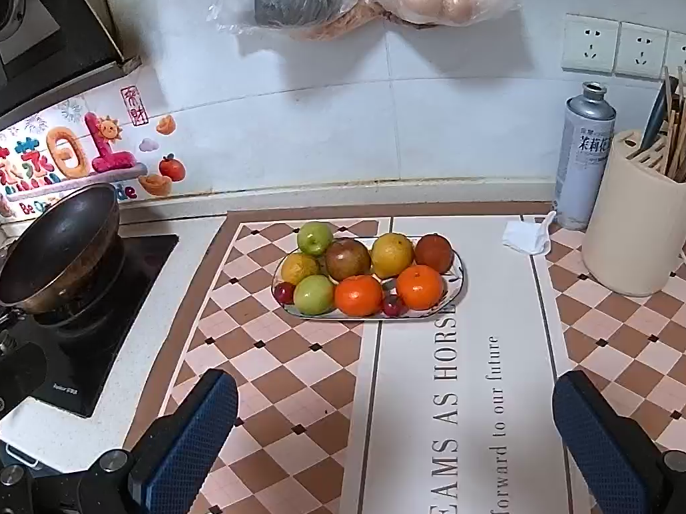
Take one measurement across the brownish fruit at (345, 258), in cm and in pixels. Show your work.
Physical size ≈ 6.5 cm
Endpoints: (323, 264), (368, 253)
Size in pixels = √((368 − 323)² + (264 − 253)²) = 46 px
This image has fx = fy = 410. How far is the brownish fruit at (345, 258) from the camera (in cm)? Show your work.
Distance = focal length × physical size / size in pixels = 410 × 6.5 / 46 = 57.9 cm
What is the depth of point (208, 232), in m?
0.740
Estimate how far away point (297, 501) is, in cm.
38.6
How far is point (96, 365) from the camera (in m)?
0.522
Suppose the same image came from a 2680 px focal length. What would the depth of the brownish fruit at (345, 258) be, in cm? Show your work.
Distance = focal length × physical size / size in pixels = 2680 × 6.5 / 46 = 378.7 cm
